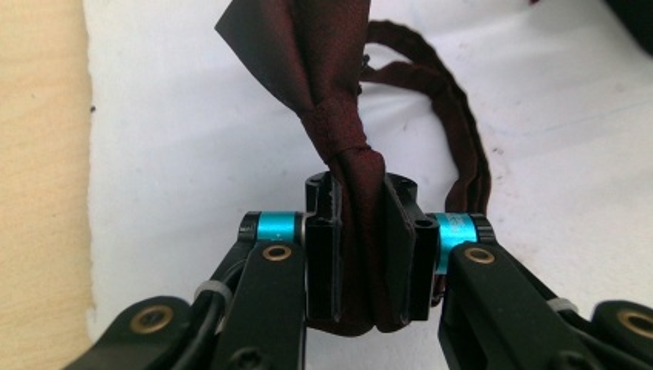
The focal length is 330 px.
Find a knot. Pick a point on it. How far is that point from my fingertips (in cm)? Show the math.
Where the fingertips would meet: pixel (357, 203), depth ≈ 11.2 cm
Knot: pixel (331, 122), depth ≈ 8.5 cm
Ahead = object depth − fingertip depth = 8.5 − 11.2 = -2.7 cm
Right of the fingertips ≈ -0.9 cm
Down from the fingertips ≈ -2.2 cm
Distance = √(ahead² + right² + down²) = √((-2.7)² + (-0.9)² + (-2.2)²) = 3.6 cm
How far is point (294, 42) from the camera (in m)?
0.084
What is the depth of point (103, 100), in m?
0.172
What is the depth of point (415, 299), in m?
0.077
